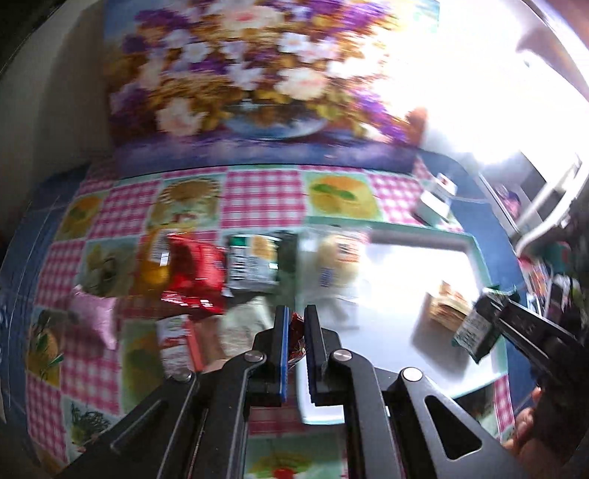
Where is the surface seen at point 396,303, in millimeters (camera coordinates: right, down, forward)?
(126, 77, 255)

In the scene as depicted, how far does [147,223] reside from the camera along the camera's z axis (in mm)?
296

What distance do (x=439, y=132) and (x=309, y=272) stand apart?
532mm

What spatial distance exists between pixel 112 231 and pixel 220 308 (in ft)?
0.772

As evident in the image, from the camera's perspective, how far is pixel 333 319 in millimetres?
240

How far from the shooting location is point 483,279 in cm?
26.4

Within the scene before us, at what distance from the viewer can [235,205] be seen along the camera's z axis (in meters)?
0.325

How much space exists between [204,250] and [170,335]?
99mm

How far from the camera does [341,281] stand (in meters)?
0.227

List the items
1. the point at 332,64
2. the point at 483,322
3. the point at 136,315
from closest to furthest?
the point at 483,322
the point at 136,315
the point at 332,64

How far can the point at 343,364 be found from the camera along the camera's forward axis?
0.065 m

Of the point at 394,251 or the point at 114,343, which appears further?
the point at 394,251

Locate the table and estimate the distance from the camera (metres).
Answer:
[264, 195], 0.341 metres

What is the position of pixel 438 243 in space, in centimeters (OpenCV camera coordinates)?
(22.9, 0.2, 31.1)

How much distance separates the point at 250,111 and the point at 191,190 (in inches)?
6.23

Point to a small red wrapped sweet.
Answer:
(297, 342)

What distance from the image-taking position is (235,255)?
0.810ft

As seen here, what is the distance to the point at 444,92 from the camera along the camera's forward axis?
0.371 meters

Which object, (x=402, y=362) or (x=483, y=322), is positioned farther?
(x=402, y=362)
